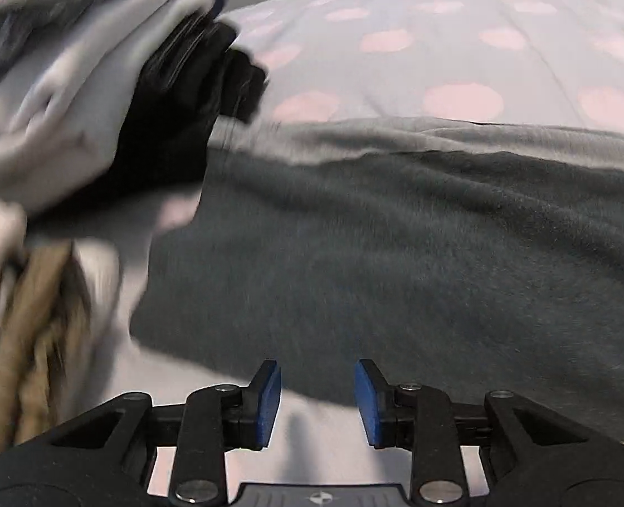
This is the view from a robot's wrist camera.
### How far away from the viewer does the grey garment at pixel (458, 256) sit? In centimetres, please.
22.6 cm.

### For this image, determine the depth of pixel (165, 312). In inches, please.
9.9 in.

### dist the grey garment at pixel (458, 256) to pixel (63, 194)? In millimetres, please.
312 mm.

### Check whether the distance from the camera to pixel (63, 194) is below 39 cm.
Yes.

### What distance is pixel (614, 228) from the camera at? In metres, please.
0.198 m.

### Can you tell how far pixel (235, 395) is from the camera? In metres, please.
0.098 m.

